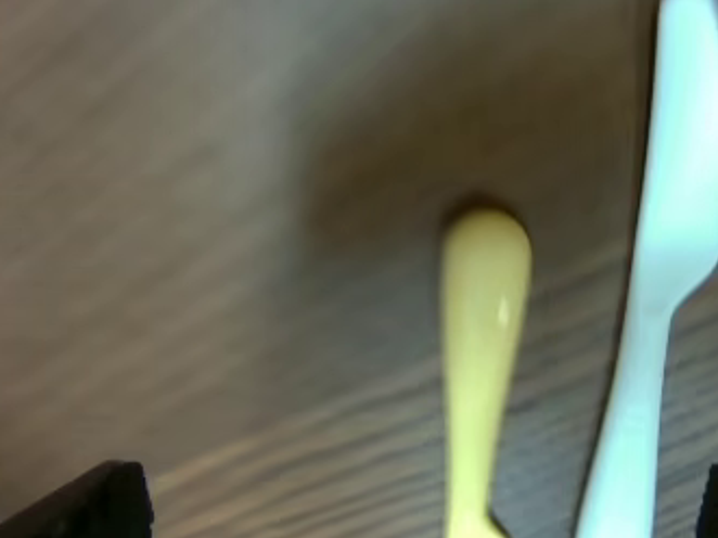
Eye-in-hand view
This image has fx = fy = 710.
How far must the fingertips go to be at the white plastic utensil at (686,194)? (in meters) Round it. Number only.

0.12

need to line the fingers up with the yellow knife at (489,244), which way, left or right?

right

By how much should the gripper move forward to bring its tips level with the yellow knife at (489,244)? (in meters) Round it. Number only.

0.09

